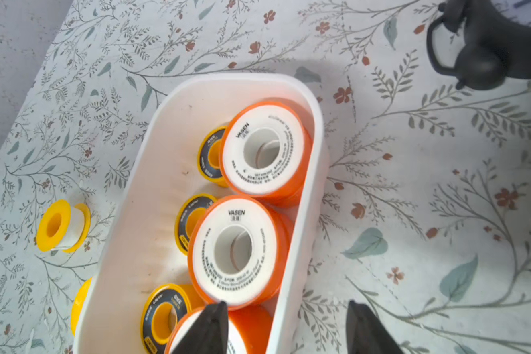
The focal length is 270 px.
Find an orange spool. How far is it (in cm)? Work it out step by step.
Position in the image: (266, 141)
Edges: (254, 197), (277, 101)
Apparent span = √((277 - 254)² + (197 - 101)²) = 99 px
Physical span ≈ 7.1 cm
Depth = focal length · physical span / apparent span = 270 · 7.1 / 99 = 19.4 cm
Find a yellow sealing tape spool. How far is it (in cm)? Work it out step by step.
Position in the image: (209, 151)
Edges: (211, 131), (212, 181)
Apparent span = √((212 - 211)² + (181 - 131)²) = 50 px
Physical span ≈ 4.9 cm
Depth = focal length · physical span / apparent span = 270 · 4.9 / 50 = 26.5 cm
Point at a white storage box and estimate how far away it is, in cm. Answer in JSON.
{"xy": [142, 259], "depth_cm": 24.3}
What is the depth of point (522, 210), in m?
0.17
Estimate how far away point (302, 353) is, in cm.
20.1
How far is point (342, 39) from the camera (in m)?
0.27
